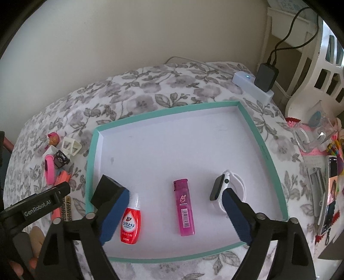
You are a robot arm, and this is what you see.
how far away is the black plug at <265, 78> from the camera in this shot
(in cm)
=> About 21.4 cm
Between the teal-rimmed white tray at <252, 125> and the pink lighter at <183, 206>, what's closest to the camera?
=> The pink lighter
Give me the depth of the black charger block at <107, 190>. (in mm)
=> About 166 mm
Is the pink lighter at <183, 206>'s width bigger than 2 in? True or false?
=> False
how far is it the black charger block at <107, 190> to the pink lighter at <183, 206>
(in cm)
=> About 11.0 cm
